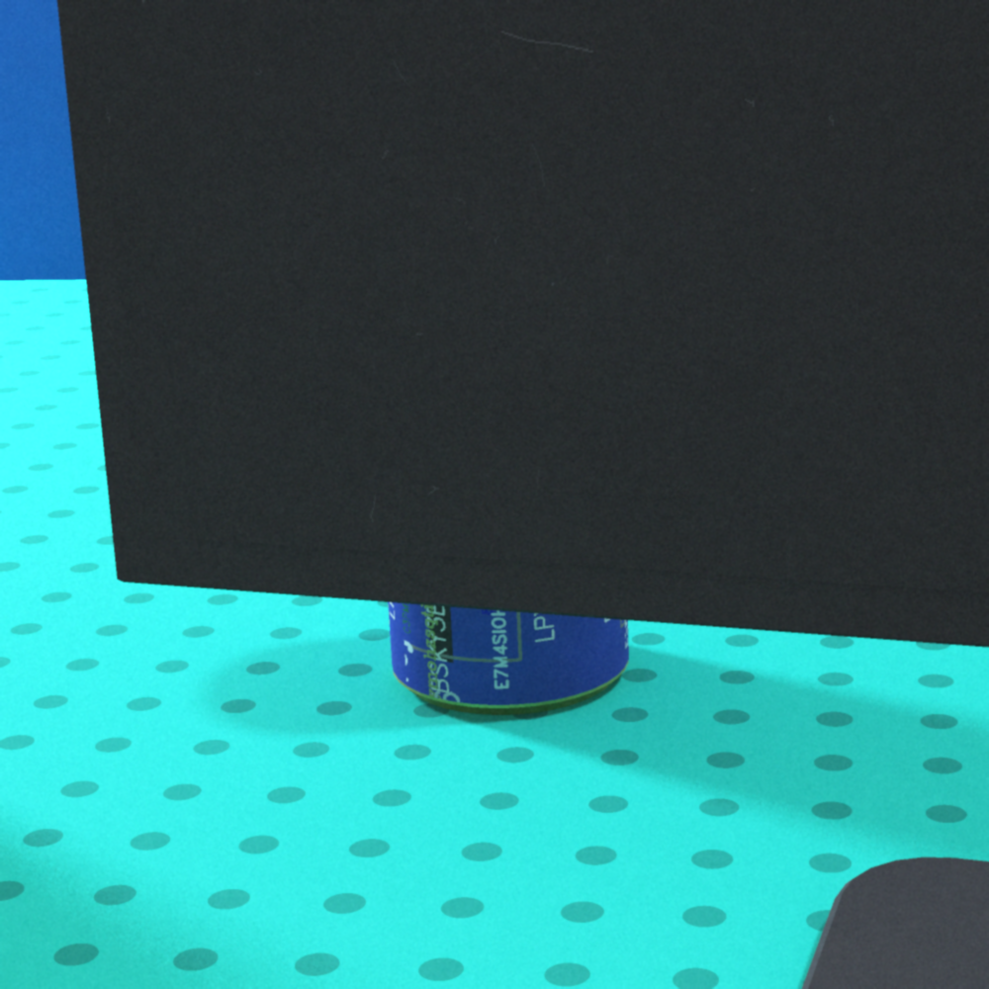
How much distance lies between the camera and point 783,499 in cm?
44.1

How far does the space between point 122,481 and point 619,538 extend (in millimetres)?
112

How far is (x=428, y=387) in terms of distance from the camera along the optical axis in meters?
0.457

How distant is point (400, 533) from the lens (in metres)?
0.470

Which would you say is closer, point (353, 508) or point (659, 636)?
point (353, 508)

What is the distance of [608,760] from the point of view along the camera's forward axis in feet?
2.084

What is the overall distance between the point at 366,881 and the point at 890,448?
0.685 feet

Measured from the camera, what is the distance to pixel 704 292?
0.433m

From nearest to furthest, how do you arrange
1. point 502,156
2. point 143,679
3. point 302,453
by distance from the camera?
1. point 502,156
2. point 302,453
3. point 143,679

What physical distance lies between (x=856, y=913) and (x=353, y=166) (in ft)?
0.702

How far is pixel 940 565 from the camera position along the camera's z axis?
1.427 ft

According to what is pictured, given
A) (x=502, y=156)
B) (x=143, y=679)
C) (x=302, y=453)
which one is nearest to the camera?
(x=502, y=156)

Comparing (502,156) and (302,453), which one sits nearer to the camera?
(502,156)

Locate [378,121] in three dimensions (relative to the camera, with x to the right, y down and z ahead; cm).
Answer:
(-2.3, -7.4, 44.3)

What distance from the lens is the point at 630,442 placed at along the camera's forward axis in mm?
447

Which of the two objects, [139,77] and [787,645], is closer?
[139,77]

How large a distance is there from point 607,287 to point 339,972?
18.8 cm

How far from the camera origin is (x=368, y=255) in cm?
45.2

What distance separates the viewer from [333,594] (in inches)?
18.89

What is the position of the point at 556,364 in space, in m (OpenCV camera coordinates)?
(0.012, -0.026, 0.447)

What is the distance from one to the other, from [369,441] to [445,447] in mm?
17

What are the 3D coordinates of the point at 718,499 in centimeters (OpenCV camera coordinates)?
(4.5, 0.1, 44.5)

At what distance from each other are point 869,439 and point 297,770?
10.19 inches
